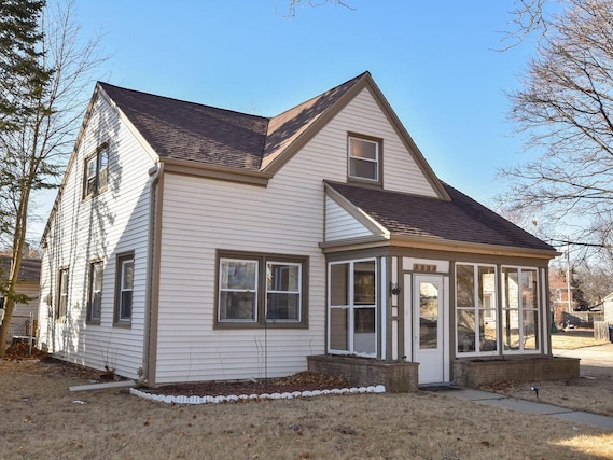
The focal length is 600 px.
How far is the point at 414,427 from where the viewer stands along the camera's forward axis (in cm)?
792

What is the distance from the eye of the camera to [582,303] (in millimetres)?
60769

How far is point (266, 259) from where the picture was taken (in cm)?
1297

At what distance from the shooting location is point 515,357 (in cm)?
1376

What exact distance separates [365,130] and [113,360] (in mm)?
8033

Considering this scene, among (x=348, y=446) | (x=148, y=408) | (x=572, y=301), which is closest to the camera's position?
(x=348, y=446)

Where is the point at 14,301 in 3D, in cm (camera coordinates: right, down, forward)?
(-845, 206, 1735)

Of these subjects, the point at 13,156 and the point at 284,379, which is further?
the point at 13,156

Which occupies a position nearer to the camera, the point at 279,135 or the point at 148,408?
the point at 148,408

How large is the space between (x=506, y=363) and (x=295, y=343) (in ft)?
15.0

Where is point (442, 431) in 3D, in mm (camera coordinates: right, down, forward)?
(1769, 2624, 7796)

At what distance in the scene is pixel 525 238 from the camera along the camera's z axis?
15.0 metres

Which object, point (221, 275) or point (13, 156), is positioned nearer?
point (221, 275)

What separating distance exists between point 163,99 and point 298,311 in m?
6.81

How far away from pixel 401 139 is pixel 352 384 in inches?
264

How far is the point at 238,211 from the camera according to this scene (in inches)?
499

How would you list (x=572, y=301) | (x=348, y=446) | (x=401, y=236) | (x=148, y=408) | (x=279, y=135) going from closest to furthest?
(x=348, y=446) < (x=148, y=408) < (x=401, y=236) < (x=279, y=135) < (x=572, y=301)

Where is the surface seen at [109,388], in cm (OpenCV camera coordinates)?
(-365, 293, 1110)

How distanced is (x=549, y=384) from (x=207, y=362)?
739cm

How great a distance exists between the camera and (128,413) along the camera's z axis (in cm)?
884

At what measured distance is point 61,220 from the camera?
18661 mm

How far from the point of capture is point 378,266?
12.1 meters

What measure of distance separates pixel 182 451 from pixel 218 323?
5.66 m
